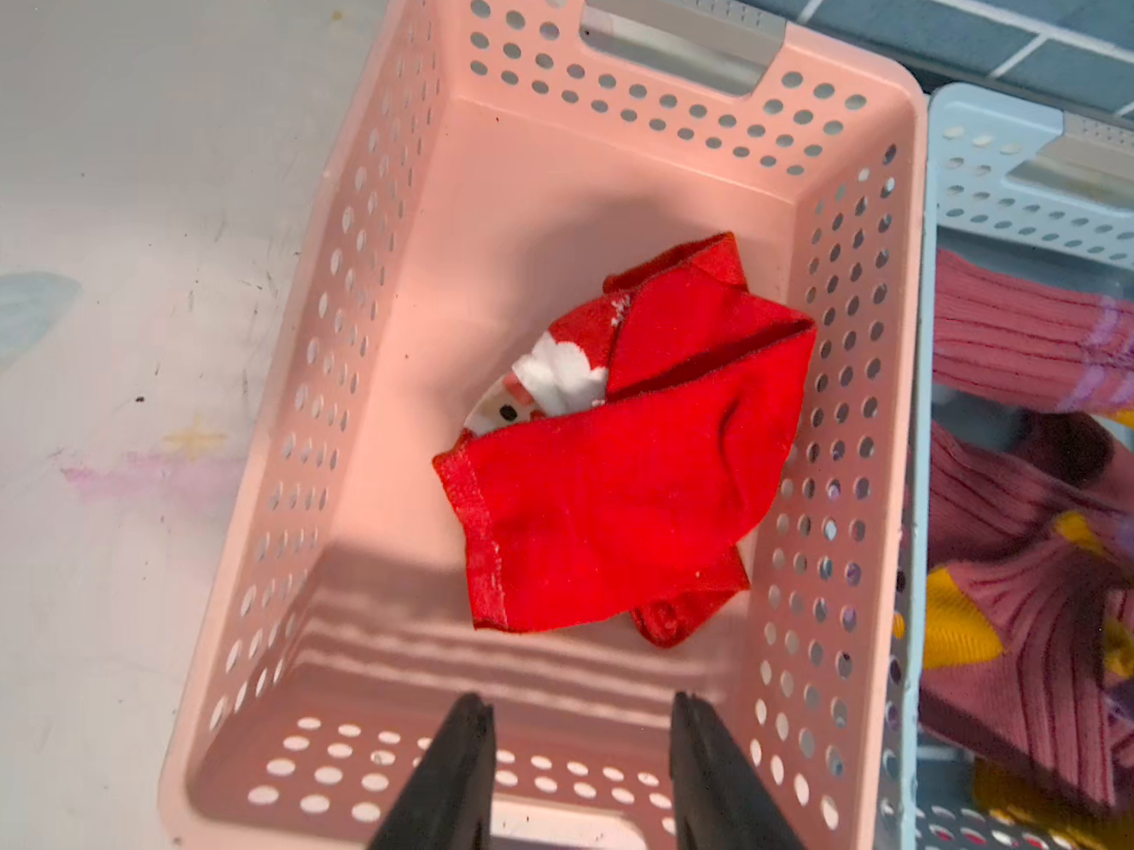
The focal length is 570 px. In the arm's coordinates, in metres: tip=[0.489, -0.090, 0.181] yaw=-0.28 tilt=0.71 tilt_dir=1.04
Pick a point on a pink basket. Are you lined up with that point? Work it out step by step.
Pink basket: at (395, 119)
Spot straight below the gripper: (513, 587)
Gap right in the picture ≈ -0.052 m
Gap up in the picture ≈ 0.166 m
Picture right, in the arm's axes = (cos(yaw), sin(yaw)) = (cos(-0.28), sin(-0.28)) = (0.961, -0.276)
Picture up, in the arm's axes = (-sin(yaw), cos(yaw)) = (0.276, 0.961)
Move = gap right · picture right + gap up · picture up = -0.052 · (0.961, -0.276) + 0.166 · (0.276, 0.961) = (-0.004, 0.174) m
New position = tip + move = (0.489, -0.090) + (-0.004, 0.174) = (0.485, 0.084) m
Distance to move = √((-0.004)² + 0.174²) = 0.174 m
Lined up (within 0.02 m)? 0.174 ≥ 0.02, so no
